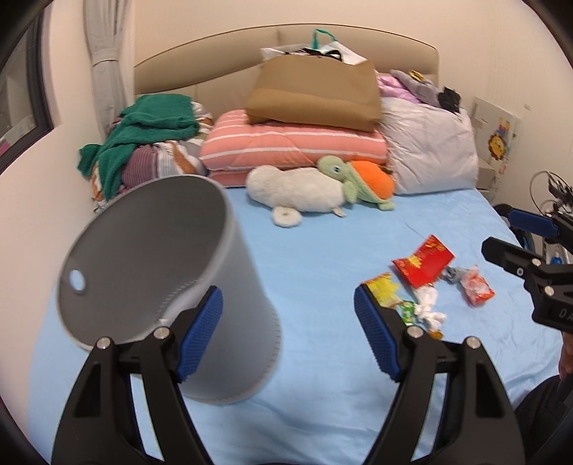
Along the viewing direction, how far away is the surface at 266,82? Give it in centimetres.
60.3 cm
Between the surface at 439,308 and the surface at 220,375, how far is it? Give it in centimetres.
43.6 cm
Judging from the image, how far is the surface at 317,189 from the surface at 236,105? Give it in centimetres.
70.4 cm
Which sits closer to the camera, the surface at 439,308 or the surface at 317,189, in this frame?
the surface at 439,308
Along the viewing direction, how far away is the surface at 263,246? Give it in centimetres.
53.3 cm
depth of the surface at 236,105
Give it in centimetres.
92.7 cm
